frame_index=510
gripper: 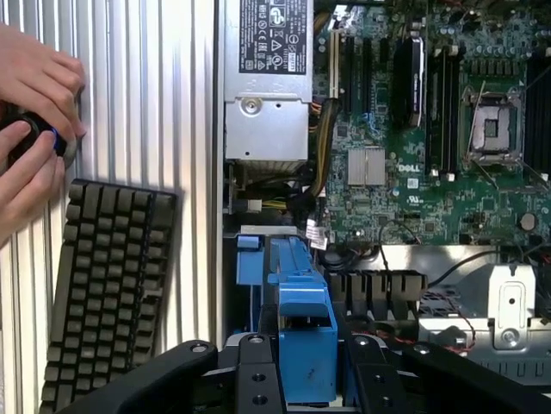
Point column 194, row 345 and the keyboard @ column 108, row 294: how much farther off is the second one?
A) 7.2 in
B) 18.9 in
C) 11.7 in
C
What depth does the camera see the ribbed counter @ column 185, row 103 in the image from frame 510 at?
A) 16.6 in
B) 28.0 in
A
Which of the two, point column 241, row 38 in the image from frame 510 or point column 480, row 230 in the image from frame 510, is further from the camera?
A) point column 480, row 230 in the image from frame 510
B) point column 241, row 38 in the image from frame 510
A
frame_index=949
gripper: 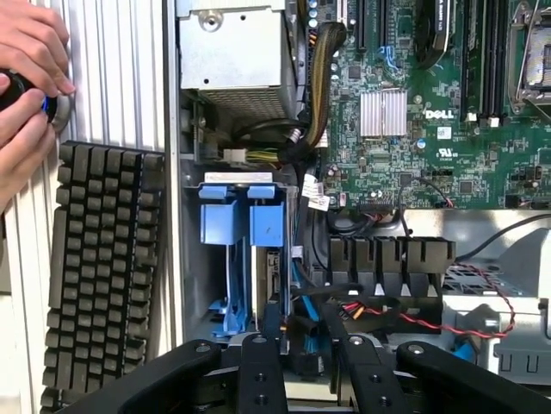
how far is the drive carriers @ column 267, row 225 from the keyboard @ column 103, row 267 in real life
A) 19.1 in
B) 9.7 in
B
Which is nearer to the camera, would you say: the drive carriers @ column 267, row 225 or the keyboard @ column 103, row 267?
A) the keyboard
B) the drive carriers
B
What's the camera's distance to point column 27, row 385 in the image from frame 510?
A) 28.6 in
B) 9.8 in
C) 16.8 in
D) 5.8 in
C
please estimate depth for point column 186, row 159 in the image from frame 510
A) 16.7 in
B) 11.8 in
A
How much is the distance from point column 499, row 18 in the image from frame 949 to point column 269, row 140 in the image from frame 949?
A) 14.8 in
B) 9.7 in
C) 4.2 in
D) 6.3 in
B
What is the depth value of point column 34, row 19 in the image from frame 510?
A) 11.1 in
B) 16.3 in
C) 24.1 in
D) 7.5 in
B
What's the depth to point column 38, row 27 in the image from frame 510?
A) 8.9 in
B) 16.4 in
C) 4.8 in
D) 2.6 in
B
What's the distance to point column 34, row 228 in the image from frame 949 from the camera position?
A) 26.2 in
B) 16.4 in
B
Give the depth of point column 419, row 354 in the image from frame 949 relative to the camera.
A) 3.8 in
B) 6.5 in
A
